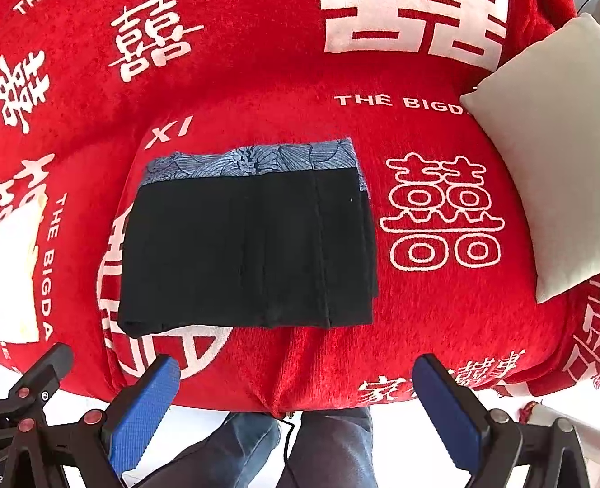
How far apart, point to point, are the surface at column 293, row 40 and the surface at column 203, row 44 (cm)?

about 13.9 cm

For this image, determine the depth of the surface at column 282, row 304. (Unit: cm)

about 25.4 cm

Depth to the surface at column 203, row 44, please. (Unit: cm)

about 33.6 cm

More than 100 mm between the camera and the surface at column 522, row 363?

yes

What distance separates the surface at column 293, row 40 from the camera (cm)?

about 35.3 cm

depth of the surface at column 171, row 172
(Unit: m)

about 0.293 m

